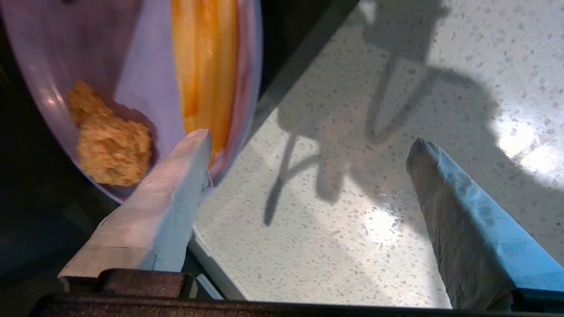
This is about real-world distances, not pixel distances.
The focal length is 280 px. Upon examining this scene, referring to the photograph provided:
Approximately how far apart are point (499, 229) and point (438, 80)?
98 mm

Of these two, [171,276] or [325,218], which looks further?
[325,218]

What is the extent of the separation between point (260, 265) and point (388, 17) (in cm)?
22.1

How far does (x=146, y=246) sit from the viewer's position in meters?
0.071

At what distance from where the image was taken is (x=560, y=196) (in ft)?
0.463

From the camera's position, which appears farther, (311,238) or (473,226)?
(311,238)

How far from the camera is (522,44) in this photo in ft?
0.427

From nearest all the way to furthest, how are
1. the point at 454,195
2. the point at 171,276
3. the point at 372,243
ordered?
1. the point at 171,276
2. the point at 454,195
3. the point at 372,243

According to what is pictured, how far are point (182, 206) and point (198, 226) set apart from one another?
21.4 cm

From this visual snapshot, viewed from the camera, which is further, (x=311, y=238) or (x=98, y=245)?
(x=311, y=238)

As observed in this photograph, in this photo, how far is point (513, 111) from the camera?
14.0cm

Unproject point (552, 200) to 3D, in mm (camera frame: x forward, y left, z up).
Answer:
(143, -139, -22)

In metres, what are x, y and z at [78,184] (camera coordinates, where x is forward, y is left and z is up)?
(0.265, 0.191, -0.025)

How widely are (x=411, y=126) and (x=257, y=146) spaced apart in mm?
112

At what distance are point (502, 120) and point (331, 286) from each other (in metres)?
0.168

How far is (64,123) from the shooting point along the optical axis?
0.714ft

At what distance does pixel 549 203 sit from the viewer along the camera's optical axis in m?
0.144

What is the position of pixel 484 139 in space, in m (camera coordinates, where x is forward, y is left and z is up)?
(0.149, -0.108, 0.010)

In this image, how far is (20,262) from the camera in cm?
21.2

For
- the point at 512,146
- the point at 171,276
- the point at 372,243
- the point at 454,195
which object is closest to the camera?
the point at 171,276

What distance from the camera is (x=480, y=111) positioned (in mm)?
146

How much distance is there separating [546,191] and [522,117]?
0.135ft

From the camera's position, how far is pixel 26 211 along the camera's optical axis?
0.234 meters
